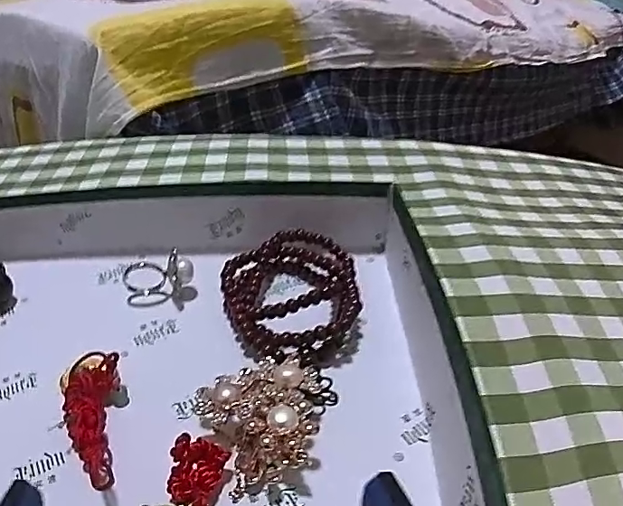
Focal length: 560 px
From where the picture was taken, the spot at pixel 438,384 is about 18 centimetres away.
The spot at pixel 429,34 has a depth from the camera of 69 centimetres.
Seen from the camera, the spot at pixel 485,310 lies at a depth of 24 centimetres.
